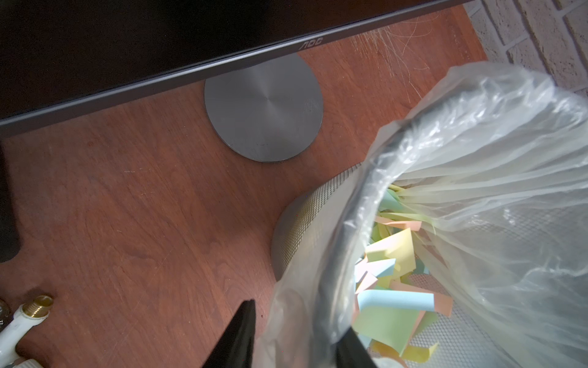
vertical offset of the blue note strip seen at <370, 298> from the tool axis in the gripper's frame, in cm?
down: 8.6

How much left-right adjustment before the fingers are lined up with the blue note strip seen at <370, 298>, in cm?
right: 7.4

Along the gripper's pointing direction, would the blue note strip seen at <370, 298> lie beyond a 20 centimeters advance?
No.

